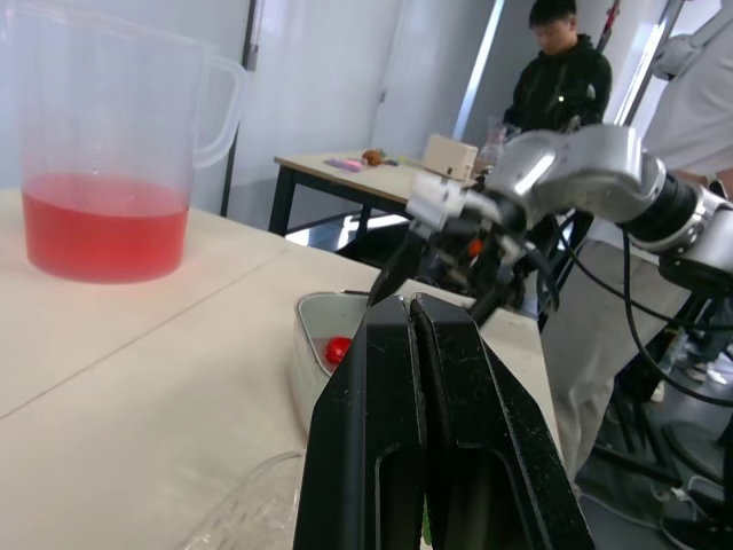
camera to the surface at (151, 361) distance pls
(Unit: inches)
15.7 in

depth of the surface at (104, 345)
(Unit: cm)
40.3 cm

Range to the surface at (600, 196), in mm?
338 mm

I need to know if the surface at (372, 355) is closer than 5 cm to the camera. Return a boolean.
false

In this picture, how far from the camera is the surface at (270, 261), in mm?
663 mm

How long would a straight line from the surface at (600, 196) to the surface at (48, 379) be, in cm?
44.8 cm

